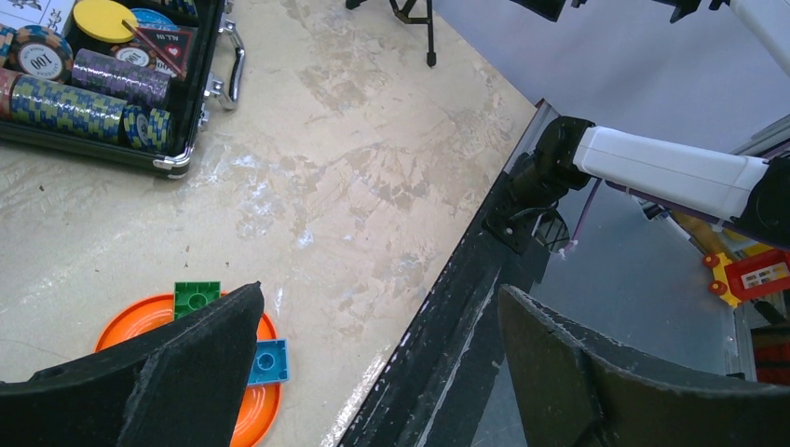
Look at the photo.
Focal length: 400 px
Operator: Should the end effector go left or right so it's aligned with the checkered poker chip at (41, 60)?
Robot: left
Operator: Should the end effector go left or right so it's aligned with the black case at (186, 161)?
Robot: left
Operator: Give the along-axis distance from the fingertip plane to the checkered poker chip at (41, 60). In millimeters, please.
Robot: about 237 mm
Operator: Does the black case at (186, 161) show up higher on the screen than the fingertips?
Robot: yes
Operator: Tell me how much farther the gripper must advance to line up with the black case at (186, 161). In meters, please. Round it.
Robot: about 0.19 m
